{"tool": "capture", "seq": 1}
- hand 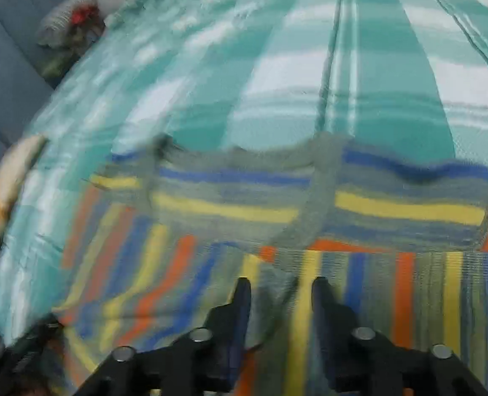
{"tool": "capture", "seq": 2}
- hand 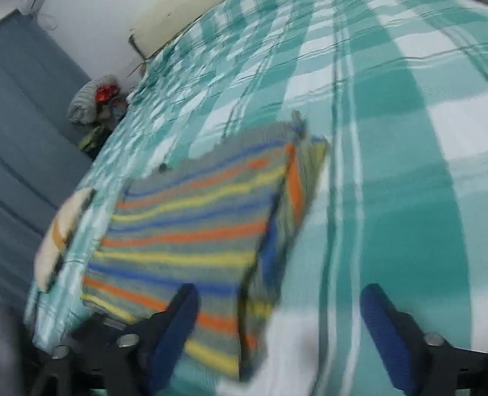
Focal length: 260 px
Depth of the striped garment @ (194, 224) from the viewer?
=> approximately 11.6 inches
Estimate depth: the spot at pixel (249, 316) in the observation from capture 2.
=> approximately 7.3 inches
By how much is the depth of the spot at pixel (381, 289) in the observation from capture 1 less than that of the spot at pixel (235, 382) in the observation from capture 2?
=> 2.3 inches
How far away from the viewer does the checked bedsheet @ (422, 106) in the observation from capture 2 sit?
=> approximately 7.4 inches
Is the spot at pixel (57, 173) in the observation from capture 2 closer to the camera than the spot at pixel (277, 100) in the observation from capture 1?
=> no
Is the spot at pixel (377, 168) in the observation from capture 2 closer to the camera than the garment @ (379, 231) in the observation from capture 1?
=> no
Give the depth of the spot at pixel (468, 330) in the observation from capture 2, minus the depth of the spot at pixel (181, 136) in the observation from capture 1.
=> -5.5 inches
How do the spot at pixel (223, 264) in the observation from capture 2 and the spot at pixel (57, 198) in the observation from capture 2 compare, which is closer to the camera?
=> the spot at pixel (223, 264) in the observation from capture 2
